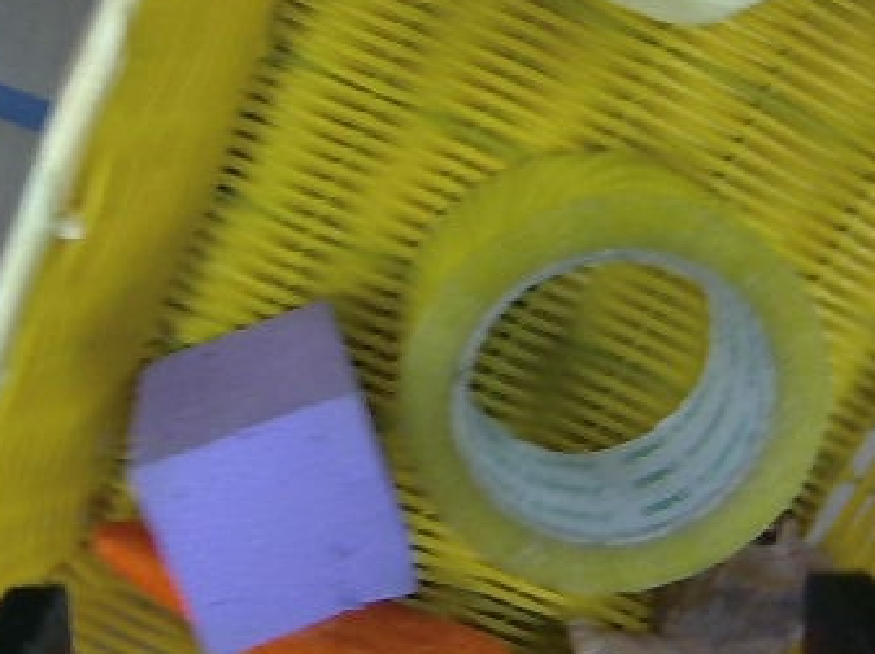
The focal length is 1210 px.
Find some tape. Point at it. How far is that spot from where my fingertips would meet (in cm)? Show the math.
Where the fingertips would meet: at (429, 607), depth ≈ 16.0 cm
Tape: at (642, 512), depth ≈ 32.9 cm
Ahead = object depth − fingertip depth = 32.9 − 16.0 = 16.9 cm
Right of the fingertips ≈ 7.1 cm
Down from the fingertips ≈ 3.5 cm
Total distance = √(ahead² + right² + down²) = √(16.9² + 7.1² + 3.5²) = 18.7 cm
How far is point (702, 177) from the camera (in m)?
0.348
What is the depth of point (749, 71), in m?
0.341
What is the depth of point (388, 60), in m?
0.339
